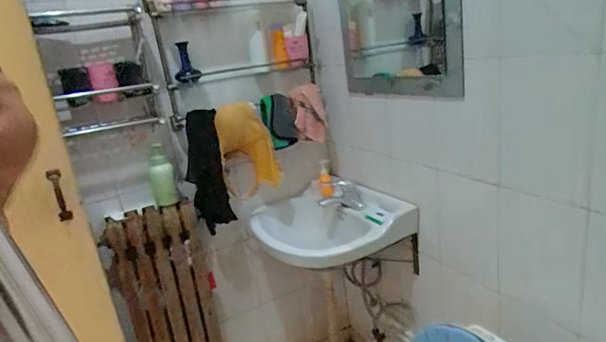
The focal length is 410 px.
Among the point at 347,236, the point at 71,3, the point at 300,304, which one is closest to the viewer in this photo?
the point at 71,3

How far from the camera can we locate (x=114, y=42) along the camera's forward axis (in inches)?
47.30

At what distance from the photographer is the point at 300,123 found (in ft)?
4.911

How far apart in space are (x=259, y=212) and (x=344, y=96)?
0.543 metres

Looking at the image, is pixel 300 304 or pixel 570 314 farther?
pixel 300 304

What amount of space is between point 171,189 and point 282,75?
547mm

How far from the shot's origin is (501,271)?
111.7 centimetres

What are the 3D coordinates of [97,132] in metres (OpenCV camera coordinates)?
(-0.595, -0.110, 1.195)

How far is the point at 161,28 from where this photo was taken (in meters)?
1.223

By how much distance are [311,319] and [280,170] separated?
2.103 feet

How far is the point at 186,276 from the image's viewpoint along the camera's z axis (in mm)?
1386

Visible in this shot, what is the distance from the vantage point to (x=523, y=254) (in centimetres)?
104.2

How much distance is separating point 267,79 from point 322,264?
25.59 inches

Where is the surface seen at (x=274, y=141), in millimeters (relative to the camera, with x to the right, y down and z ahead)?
(-102, -106, 1488)

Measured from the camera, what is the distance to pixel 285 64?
1453 millimetres

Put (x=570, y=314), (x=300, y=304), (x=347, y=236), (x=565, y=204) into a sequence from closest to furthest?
(x=565, y=204) → (x=570, y=314) → (x=347, y=236) → (x=300, y=304)

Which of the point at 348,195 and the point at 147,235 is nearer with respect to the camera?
the point at 147,235

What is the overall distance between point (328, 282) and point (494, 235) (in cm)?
65.4

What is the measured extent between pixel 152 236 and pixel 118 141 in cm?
32.0

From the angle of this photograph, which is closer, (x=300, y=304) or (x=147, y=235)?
(x=147, y=235)

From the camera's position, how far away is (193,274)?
4.603 feet

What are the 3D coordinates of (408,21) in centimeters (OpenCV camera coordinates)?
(39.8, -56.2, 154.8)

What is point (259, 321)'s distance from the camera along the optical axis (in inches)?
66.22
